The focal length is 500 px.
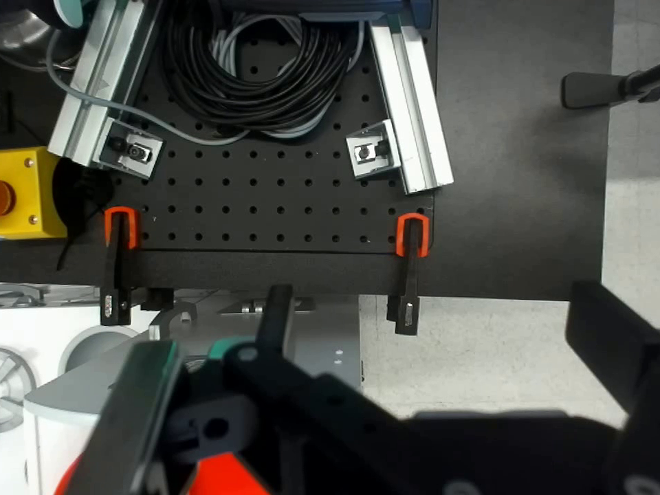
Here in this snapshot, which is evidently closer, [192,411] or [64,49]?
[192,411]

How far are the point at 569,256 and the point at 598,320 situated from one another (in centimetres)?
34.9

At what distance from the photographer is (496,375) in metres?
1.174

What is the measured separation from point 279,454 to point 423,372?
45.12 inches

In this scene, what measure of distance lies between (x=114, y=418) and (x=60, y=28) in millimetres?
421

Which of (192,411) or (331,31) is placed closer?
(192,411)

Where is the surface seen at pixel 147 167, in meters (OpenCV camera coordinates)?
(-0.166, -0.073, 0.463)

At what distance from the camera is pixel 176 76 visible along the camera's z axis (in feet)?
1.491

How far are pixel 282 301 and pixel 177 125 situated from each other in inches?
14.55

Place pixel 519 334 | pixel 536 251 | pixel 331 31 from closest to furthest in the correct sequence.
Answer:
pixel 331 31
pixel 536 251
pixel 519 334

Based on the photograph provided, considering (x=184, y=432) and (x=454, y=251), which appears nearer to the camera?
(x=184, y=432)

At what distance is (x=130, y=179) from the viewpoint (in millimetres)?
473

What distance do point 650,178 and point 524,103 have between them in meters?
0.947

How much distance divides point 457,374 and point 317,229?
0.847 m

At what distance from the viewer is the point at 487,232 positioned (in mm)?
463

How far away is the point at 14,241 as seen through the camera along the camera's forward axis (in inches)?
19.50

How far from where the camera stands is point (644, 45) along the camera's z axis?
115.1 cm

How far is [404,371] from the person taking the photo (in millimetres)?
1197

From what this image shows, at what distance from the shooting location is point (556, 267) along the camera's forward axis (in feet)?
1.514

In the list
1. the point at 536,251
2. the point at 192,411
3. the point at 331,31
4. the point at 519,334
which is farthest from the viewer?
the point at 519,334

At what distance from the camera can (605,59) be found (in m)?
0.447

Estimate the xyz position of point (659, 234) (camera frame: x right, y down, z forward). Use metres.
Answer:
(0.790, -0.032, 1.191)

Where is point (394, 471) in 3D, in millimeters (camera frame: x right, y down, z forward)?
(9, 32, 72)
